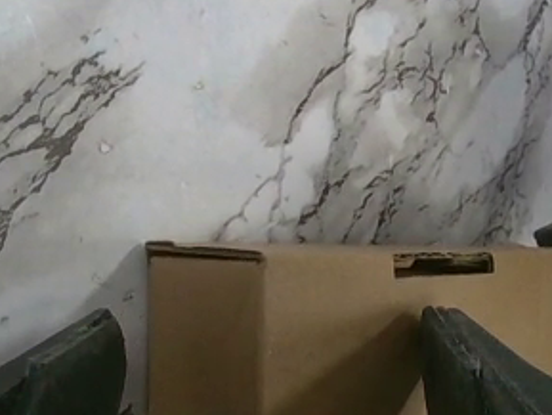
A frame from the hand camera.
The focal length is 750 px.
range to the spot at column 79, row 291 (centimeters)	16.2
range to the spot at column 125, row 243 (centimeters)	17.0
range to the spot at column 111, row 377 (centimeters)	14.1
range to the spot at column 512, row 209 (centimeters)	26.9
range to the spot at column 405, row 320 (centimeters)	14.7
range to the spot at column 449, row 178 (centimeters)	24.5
